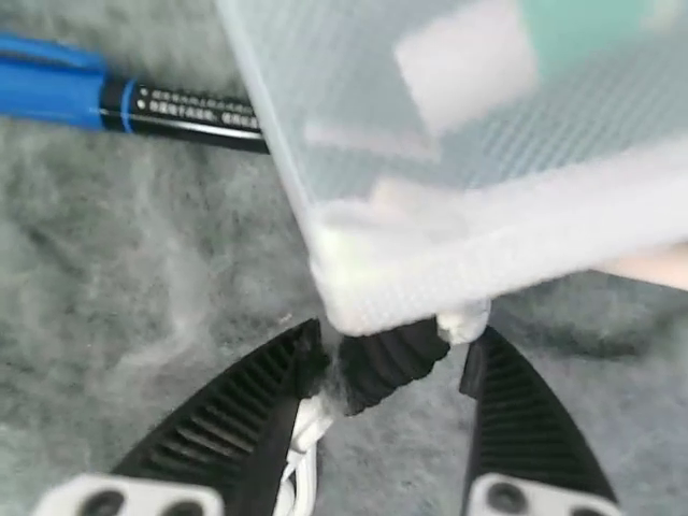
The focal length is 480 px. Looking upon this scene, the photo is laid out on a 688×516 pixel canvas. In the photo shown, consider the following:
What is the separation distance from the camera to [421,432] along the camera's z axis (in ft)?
0.474

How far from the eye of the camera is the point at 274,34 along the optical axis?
0.335 ft

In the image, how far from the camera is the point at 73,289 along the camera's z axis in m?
0.130

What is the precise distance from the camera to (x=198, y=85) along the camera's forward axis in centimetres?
10.8

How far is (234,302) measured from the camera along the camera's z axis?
5.11 inches

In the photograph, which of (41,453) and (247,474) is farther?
(41,453)

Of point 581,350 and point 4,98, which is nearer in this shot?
point 4,98

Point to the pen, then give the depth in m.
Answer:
(117,100), 0.103 m

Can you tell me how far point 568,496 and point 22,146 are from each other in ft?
0.445

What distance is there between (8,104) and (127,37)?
30mm

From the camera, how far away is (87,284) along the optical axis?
12.9cm

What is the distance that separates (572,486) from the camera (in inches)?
3.09

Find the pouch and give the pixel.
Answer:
(431, 160)

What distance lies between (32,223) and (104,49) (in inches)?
1.91

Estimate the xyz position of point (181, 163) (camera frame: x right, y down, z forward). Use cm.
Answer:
(-4.1, -2.3, 11.6)

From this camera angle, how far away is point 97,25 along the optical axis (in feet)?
0.343

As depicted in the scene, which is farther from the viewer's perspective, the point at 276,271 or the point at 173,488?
the point at 276,271

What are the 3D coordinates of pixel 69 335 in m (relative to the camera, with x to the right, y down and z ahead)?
(-0.080, 0.022, 0.136)

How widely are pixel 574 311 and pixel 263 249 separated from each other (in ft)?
0.270
